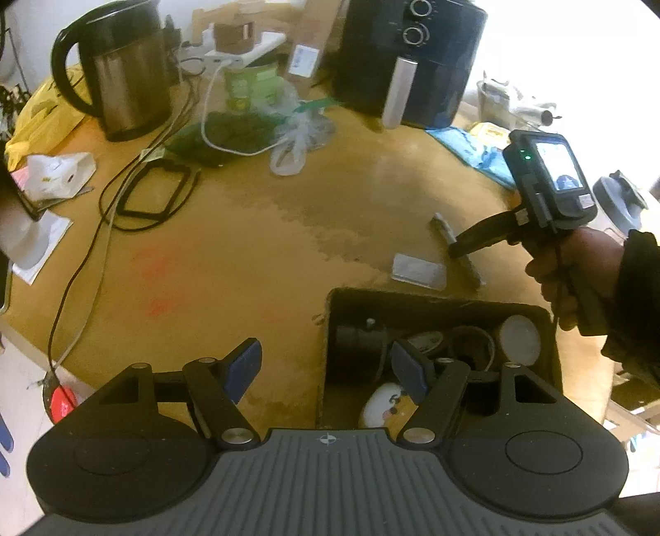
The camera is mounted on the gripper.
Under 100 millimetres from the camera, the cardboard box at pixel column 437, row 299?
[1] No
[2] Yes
[1] No
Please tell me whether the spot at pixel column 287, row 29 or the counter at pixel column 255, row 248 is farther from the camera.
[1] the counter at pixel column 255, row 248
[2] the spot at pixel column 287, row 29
[2] the spot at pixel column 287, row 29
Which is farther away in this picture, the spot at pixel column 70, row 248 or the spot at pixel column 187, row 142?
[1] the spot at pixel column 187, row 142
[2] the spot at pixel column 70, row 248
[1] the spot at pixel column 187, row 142
